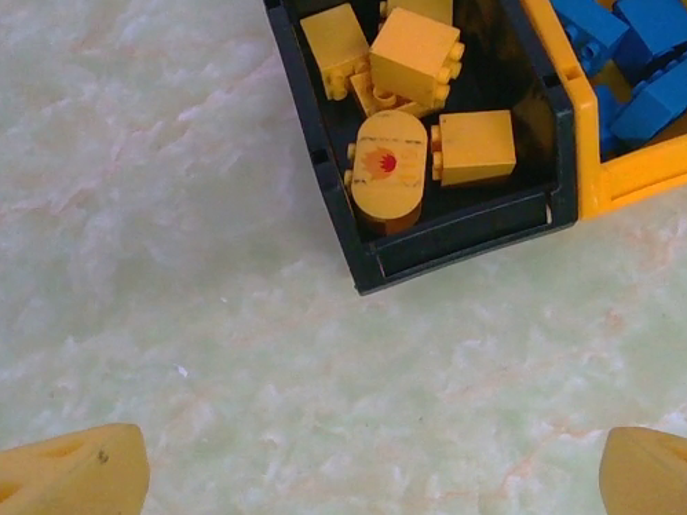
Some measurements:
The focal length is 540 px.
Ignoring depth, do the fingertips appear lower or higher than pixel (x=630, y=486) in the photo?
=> higher
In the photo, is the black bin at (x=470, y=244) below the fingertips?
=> no
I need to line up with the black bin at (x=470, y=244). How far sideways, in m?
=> right by 0.049 m
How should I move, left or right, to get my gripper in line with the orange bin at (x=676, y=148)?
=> right
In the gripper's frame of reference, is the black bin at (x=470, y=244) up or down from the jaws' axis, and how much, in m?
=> down by 0.061 m
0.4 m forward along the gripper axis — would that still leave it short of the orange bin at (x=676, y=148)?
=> no
